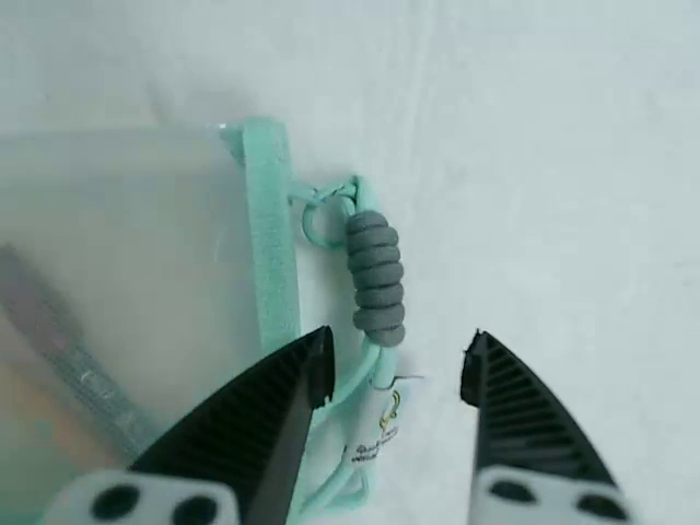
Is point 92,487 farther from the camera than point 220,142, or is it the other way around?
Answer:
point 220,142
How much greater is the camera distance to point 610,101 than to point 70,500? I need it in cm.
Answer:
9.7
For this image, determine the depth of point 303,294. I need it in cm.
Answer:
17.0
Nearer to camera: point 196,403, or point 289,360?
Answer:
point 289,360
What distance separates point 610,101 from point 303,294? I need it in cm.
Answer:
12.3
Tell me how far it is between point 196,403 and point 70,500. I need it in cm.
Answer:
10.3
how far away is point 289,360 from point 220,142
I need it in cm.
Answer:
8.3
